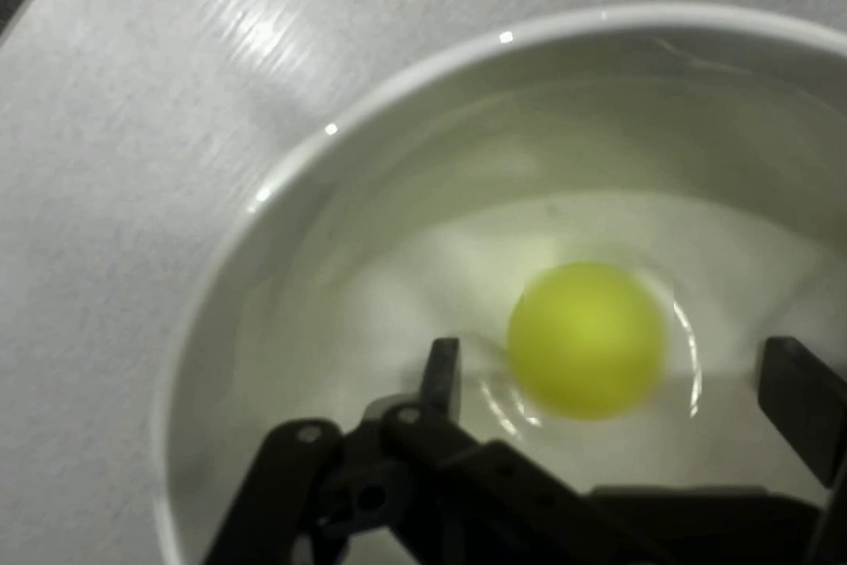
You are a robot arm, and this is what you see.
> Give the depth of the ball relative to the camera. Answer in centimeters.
15 centimeters
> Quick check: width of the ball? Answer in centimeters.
4 centimeters
